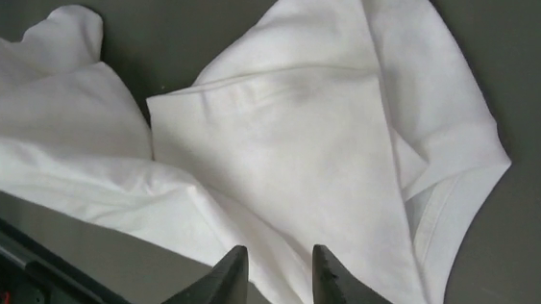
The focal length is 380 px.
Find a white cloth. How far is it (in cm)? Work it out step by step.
Position in the image: (339, 130)
Opposite edges: (48, 206), (496, 134)
Apparent size = sqrt((496 - 48)**2 + (206 - 134)**2) = 454 px
True size ~ 30.2 cm
Depth = focal length * true size / apparent size = 380 * 30.2 / 454 = 25.3 cm
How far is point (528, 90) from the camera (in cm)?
21.0
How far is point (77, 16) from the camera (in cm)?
31.1
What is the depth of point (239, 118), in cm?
26.0
